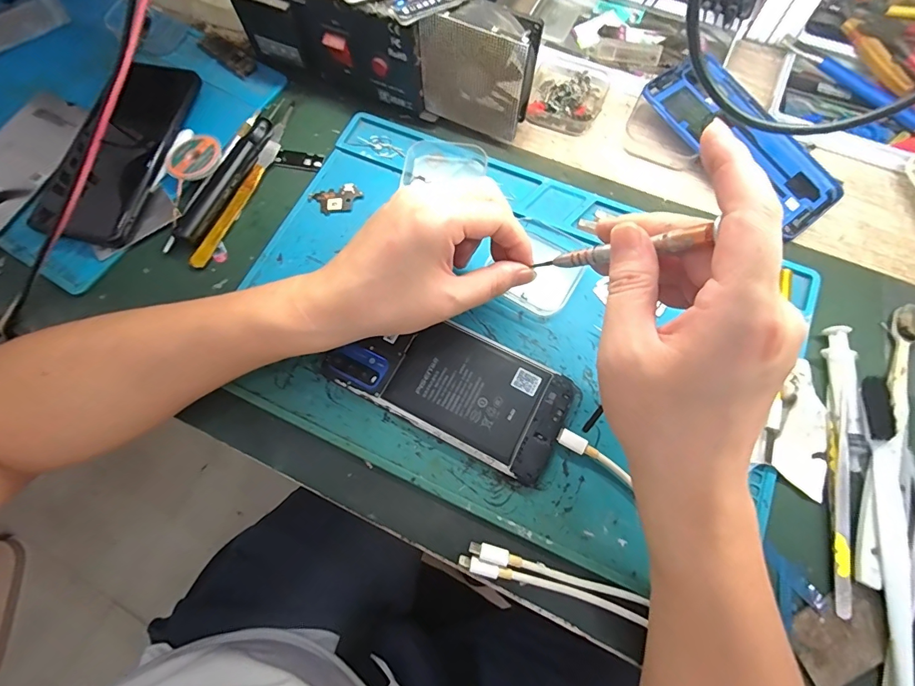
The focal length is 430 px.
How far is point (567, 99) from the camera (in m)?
0.36
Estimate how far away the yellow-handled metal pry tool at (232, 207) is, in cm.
33.9
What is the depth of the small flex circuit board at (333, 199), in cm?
33.9
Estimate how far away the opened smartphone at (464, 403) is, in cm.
28.4
